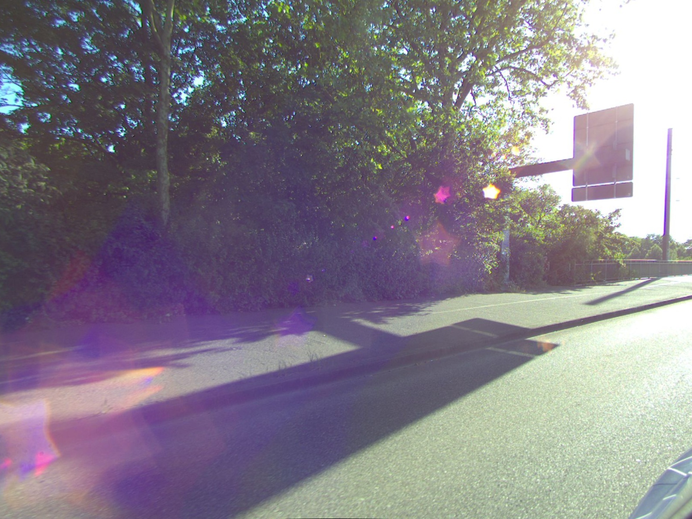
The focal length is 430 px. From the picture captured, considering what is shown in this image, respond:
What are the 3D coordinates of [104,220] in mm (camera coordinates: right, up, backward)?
(-5014, 776, -8800)

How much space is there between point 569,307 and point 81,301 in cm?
1114

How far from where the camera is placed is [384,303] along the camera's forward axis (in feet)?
35.8

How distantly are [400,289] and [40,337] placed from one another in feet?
28.1

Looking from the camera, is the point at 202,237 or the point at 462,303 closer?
the point at 202,237

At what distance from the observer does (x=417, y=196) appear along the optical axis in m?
16.5

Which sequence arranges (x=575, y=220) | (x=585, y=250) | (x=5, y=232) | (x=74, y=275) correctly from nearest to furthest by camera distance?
1. (x=5, y=232)
2. (x=74, y=275)
3. (x=585, y=250)
4. (x=575, y=220)

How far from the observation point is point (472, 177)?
13228mm

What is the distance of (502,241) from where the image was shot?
17158 mm

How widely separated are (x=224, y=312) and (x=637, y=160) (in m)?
14.1

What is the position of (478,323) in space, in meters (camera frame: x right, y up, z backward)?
(2.62, -1.21, -8.56)

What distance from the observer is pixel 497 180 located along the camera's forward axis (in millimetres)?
14583

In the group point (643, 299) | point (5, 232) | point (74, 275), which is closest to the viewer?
point (5, 232)

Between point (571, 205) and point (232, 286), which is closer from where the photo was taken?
point (232, 286)

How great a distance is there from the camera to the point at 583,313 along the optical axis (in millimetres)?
10420

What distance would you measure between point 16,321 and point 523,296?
499 inches

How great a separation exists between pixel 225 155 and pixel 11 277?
14.3 feet

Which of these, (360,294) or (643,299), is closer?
(360,294)

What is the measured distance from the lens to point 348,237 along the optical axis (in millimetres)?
11611

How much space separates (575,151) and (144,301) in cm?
1515

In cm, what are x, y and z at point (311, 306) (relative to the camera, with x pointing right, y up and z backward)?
(-81, -106, -996)

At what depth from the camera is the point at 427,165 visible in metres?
16.5

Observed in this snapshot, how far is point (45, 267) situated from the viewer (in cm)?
730
